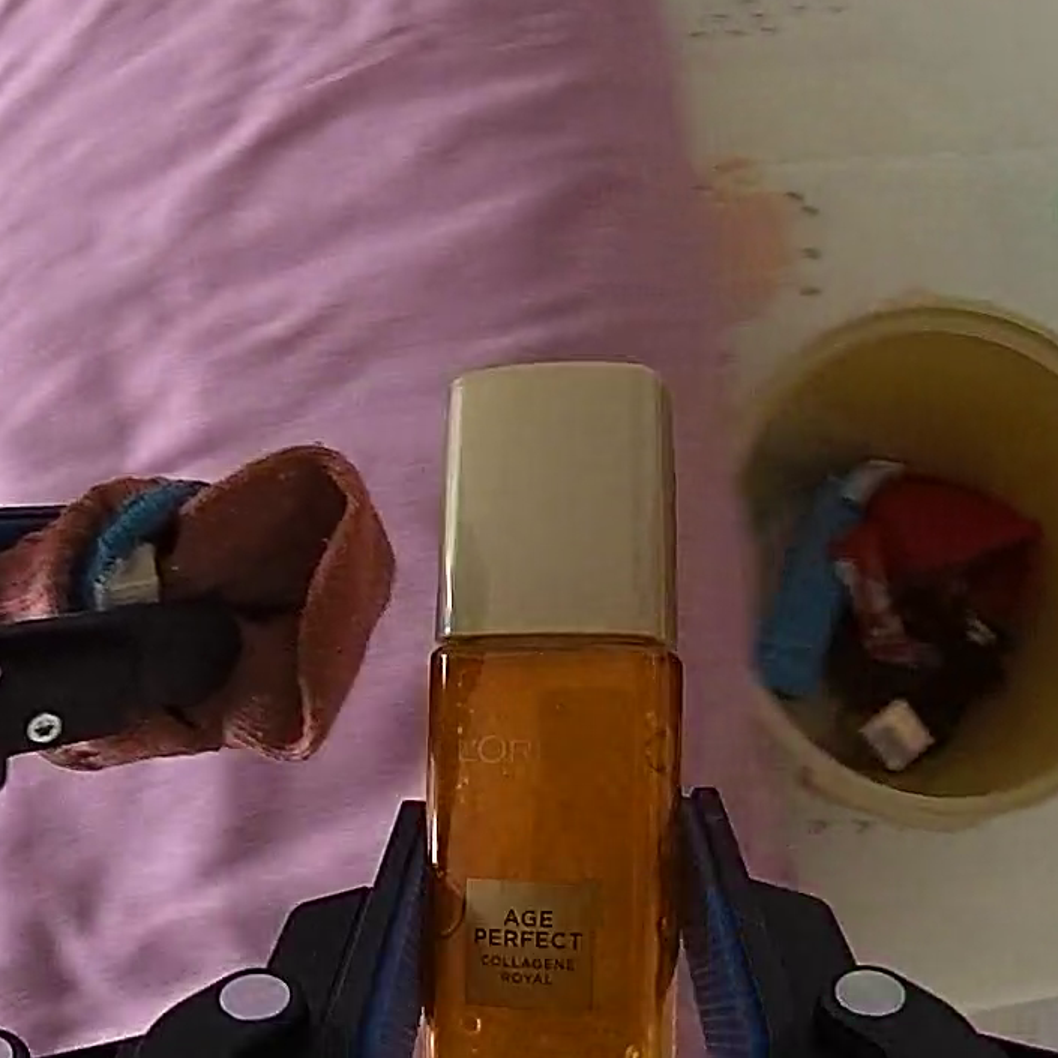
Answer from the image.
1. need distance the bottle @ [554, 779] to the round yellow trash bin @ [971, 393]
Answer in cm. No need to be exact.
54cm or so.
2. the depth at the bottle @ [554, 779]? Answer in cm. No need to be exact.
It's roughly 10cm from the lens.
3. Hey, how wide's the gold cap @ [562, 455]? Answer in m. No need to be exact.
I'd estimate 0.03m.
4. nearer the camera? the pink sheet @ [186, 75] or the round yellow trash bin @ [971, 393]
The pink sheet is closer.
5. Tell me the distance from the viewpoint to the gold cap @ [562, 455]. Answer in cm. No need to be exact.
It's about 11cm away.
